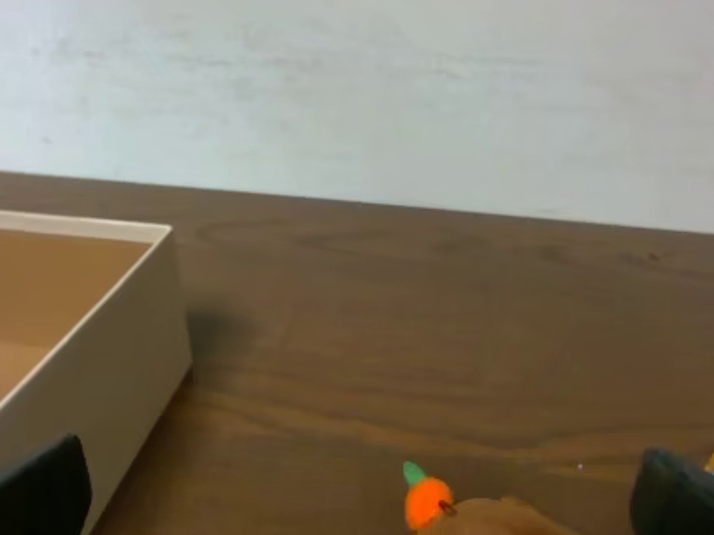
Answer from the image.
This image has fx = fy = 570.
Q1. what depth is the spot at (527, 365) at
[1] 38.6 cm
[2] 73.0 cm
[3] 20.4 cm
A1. 1

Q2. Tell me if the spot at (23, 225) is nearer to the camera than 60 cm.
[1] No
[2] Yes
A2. 2

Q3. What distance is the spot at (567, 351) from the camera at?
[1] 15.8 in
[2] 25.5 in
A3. 1

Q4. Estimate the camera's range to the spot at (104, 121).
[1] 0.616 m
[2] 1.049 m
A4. 1

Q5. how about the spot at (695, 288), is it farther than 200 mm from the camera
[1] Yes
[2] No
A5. 1

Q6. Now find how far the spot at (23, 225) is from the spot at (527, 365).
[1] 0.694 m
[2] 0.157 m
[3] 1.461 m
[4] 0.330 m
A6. 4

